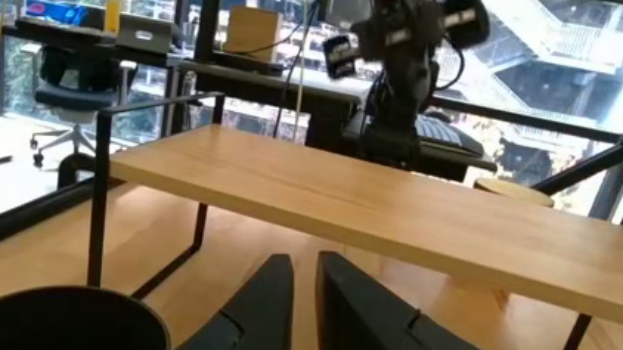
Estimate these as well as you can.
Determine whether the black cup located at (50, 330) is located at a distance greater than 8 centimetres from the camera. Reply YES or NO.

YES

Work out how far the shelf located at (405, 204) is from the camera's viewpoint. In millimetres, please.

373 millimetres

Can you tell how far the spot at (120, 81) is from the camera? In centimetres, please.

312.1 centimetres

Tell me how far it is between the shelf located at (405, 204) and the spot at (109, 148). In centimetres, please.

22.3 centimetres

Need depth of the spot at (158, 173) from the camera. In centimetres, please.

31.9 centimetres

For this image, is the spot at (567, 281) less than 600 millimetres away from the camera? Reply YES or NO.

YES

